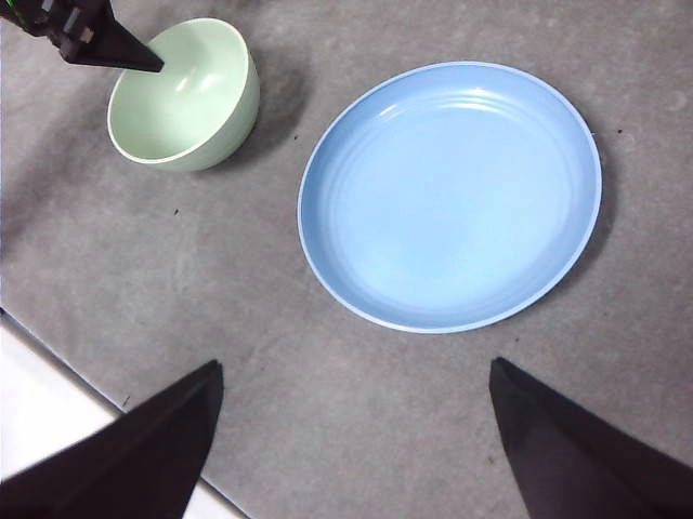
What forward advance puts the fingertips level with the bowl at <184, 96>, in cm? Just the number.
37.3
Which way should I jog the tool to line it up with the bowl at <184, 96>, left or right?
left
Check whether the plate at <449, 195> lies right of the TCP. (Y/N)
Y.
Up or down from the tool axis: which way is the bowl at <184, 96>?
up
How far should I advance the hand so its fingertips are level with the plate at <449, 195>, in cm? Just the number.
23.4
